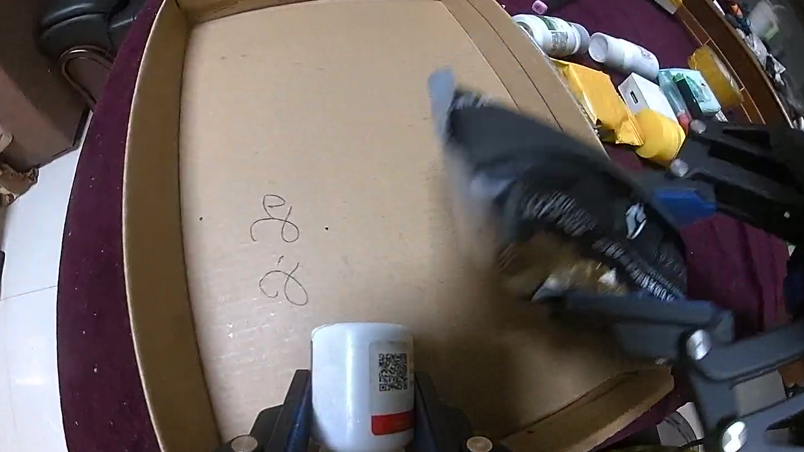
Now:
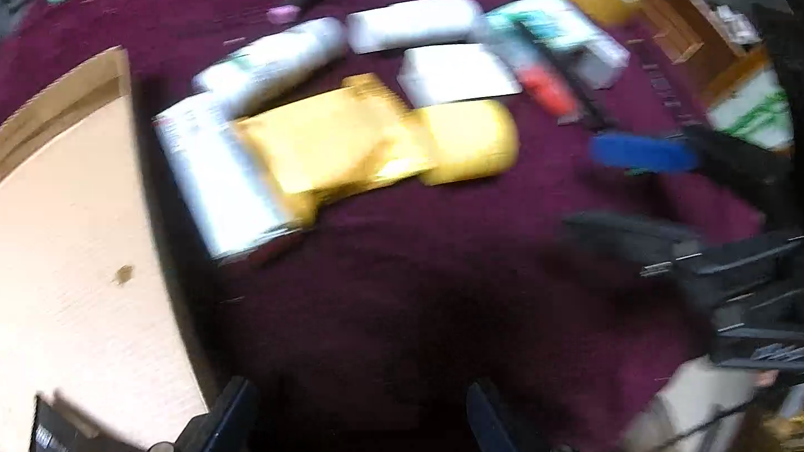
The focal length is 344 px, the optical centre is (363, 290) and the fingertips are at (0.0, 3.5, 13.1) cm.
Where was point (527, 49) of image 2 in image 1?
[685, 102]
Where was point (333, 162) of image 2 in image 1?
[608, 113]
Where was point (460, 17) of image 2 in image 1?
[652, 64]
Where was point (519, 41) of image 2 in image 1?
[681, 94]
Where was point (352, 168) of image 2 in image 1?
[615, 124]
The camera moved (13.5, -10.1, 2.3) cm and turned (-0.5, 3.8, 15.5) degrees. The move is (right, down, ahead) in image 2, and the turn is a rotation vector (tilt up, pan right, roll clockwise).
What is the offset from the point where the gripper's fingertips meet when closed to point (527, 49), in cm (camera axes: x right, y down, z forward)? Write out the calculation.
Match in image 1: (685, 102)
Lens distortion: too large to triangulate
Depth by eye ≈ 18.3 cm
Right of the camera ≈ 11.9 cm
Down from the camera ≈ -17.5 cm
From the fingertips = (right, down, depth) − fingertips = (11.9, -17.5, 18.3) − (0.0, 3.5, 13.1) = (11.9, -21.0, 5.2) cm
Between the fingers? no
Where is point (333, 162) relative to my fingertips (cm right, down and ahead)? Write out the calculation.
Match in image 1: (608, 113)
Lens distortion: too large to triangulate
Depth by eye ≈ 15.5 cm
Right of the camera ≈ -1.4 cm
Down from the camera ≈ -6.1 cm
From the fingertips = (right, down, depth) − fingertips = (-1.4, -6.1, 15.5) − (0.0, 3.5, 13.1) = (-1.4, -9.6, 2.4) cm
Between the fingers? no
